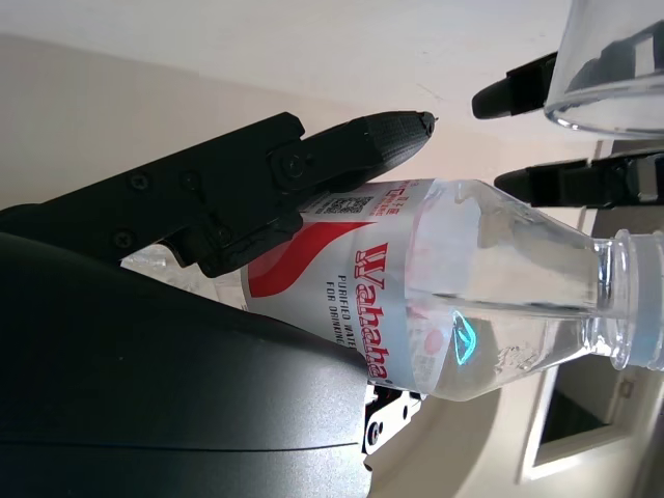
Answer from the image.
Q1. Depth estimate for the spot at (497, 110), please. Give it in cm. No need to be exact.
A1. 23 cm or so.

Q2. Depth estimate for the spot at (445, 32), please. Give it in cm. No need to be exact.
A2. 31 cm or so.

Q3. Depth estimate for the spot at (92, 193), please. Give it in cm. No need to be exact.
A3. 7 cm or so.

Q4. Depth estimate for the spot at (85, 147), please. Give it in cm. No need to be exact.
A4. 66 cm or so.

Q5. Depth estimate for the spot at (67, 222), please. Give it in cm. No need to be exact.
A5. 7 cm or so.

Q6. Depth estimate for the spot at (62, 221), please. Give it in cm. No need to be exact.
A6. 7 cm or so.

